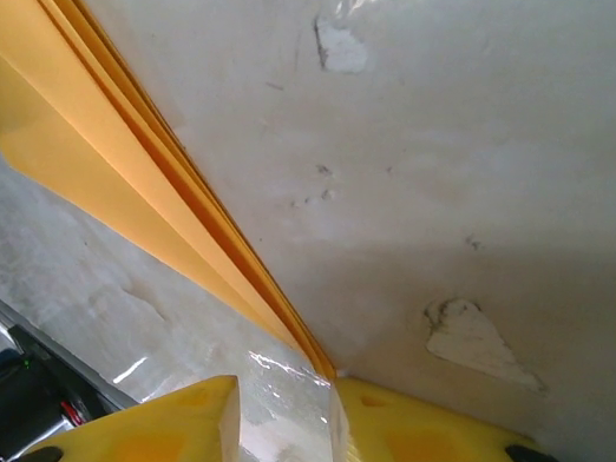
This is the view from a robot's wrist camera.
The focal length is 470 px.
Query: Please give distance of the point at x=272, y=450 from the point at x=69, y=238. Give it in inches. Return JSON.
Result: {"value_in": 4.2}
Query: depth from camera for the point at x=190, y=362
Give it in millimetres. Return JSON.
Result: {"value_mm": 149}
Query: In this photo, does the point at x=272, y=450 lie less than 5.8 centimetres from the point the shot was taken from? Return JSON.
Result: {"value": false}
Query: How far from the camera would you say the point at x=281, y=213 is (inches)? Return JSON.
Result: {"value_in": 3.1}
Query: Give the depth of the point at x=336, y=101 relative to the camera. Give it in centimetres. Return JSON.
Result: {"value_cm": 5.9}
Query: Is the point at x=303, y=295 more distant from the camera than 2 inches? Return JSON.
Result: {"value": true}
